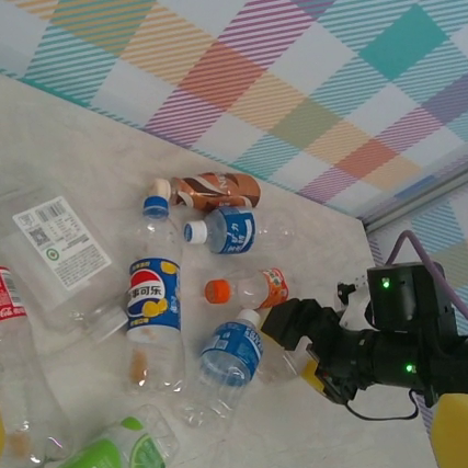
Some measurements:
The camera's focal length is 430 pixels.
Query: In the camera's image, would moving the white label at 60,249 straight to the left head it toward the blue Pepsi bottle at 153,310?
Result: No
Query: Wiping the photo from its left edge toward its right edge, which gets reached sooner, the white label at 60,249 or the blue Pepsi bottle at 153,310?
Result: The white label
